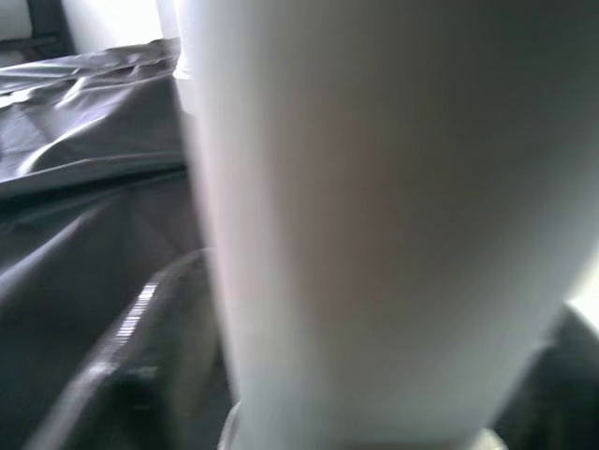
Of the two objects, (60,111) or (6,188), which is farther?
(60,111)

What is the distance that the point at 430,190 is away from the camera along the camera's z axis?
0.151 feet

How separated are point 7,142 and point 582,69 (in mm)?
364

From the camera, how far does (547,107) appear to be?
0.04 m

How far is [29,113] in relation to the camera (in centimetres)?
34.7

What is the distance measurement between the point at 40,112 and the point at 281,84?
15.62 inches

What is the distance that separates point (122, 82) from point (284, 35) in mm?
450

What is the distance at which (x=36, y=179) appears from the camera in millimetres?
236

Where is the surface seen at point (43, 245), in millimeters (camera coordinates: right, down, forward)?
(-131, 13, 193)

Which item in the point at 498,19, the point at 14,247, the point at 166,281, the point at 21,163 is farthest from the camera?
the point at 21,163

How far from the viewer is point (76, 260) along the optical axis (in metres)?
0.19

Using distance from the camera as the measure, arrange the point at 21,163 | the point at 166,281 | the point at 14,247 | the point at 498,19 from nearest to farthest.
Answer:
1. the point at 498,19
2. the point at 166,281
3. the point at 14,247
4. the point at 21,163

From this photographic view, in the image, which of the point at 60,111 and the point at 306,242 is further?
the point at 60,111

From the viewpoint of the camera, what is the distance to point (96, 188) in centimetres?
23.7

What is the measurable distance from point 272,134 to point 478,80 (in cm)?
2.4

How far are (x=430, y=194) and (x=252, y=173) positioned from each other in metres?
0.02

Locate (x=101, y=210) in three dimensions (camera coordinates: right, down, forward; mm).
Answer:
(-116, -5, 221)

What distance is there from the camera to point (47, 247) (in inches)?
7.54

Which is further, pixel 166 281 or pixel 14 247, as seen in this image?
pixel 14 247

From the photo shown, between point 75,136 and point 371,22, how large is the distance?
12.76 inches

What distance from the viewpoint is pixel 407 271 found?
0.172ft

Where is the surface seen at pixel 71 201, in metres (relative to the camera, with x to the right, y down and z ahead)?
(-0.137, -0.011, 0.227)

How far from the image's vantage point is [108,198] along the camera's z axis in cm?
23.1
